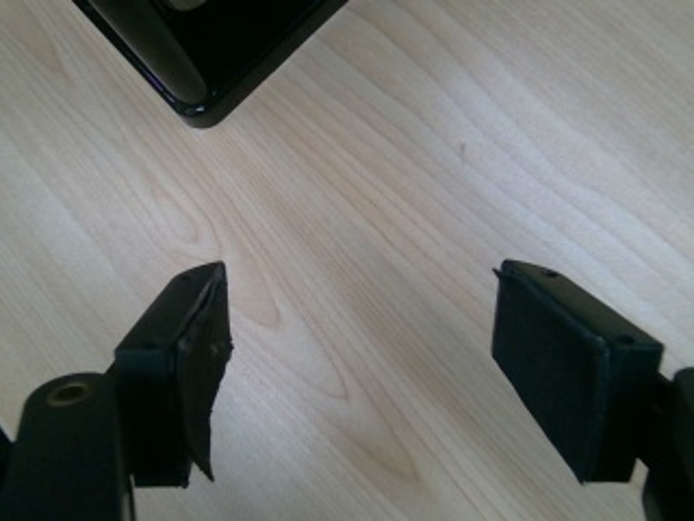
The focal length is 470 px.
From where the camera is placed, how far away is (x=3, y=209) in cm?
20.3

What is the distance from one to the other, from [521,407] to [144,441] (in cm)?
14.7

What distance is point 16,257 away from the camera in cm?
20.0

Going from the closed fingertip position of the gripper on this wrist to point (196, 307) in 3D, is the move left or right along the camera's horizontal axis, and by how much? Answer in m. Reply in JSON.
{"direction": "left", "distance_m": 0.029}

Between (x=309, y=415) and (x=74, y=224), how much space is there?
0.427ft

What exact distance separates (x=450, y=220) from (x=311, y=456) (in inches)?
4.21

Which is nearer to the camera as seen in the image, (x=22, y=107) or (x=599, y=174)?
(x=599, y=174)

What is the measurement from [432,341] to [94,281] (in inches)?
5.65

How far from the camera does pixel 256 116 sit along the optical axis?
0.655ft

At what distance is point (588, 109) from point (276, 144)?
0.125 m

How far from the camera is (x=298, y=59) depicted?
0.661 feet

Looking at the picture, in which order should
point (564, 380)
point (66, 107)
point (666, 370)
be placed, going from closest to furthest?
point (564, 380), point (666, 370), point (66, 107)

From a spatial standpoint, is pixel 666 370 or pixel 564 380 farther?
pixel 666 370

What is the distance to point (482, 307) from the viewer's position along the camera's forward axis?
0.184 metres

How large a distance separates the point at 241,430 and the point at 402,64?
0.163 m

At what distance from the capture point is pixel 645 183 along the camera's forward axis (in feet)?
0.605

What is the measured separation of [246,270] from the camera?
192 millimetres

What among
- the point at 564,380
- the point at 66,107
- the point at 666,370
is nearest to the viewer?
the point at 564,380

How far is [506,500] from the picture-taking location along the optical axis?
0.175 m

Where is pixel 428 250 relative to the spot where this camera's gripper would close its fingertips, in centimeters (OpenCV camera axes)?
(2.9, -1.0, 7.5)

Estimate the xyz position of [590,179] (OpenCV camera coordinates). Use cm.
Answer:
(9.4, -3.1, 18.6)

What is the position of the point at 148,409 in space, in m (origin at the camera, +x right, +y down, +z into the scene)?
(-0.029, 0.022, 0.068)

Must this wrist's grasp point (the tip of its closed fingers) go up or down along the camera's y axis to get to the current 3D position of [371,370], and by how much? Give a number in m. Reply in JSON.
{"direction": "down", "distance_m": 0.036}

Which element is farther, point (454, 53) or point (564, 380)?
point (454, 53)

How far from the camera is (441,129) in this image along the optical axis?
0.633 ft

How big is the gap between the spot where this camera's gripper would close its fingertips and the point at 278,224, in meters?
0.089

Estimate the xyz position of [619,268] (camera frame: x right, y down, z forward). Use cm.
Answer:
(10.2, 0.3, 18.2)
